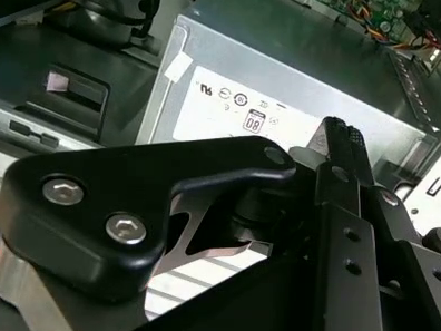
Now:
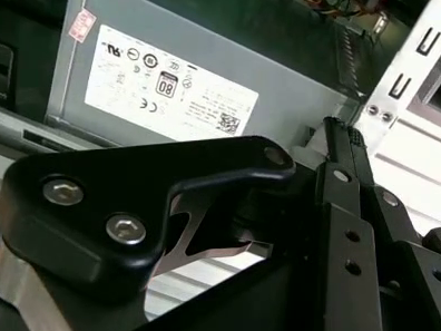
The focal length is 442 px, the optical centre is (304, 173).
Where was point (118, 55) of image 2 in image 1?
[210, 94]
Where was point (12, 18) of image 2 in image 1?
[73, 44]
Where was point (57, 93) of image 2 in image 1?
[146, 128]
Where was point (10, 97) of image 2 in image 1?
[99, 132]
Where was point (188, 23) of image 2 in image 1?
[281, 66]
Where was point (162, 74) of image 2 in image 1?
[250, 111]
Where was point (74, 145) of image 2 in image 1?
hidden
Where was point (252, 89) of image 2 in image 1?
hidden
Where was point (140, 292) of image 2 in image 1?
on the gripper
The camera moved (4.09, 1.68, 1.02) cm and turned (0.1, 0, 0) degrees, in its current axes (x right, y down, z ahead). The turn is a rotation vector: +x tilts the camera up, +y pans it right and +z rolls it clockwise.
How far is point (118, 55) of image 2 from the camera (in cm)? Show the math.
Same point in image 1: (210, 94)
Lens distortion: small
Corrected for the turn = (210, 94) rotated by (-0.1, 0, 0) degrees = (210, 95)
Parallax in x = 210 - 118 = 92 px
Pixels from centre = 210 - 304 = -94 px
Depth = (focal length * move right - pixels from centre * move ahead) / parallax = (442 * 4.09 - (-94) * 1.02) / 92 = (1807.78 - (-95.88)) / 92 = 1903.66 / 92 = 20.7 cm
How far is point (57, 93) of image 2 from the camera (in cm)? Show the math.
Same point in image 1: (146, 128)
Lens distortion: small
Corrected for the turn = (146, 128) rotated by (-0.1, 0, 0) degrees = (146, 129)
Parallax in x = 146 - 57 = 89 px
Pixels from centre = 146 - 304 = -158 px
Depth = (focal length * move right - pixels from centre * move ahead) / parallax = (442 * 4.09 - (-158) * 1.02) / 89 = (1807.78 - (-161.16)) / 89 = 1968.94 / 89 = 22.1 cm
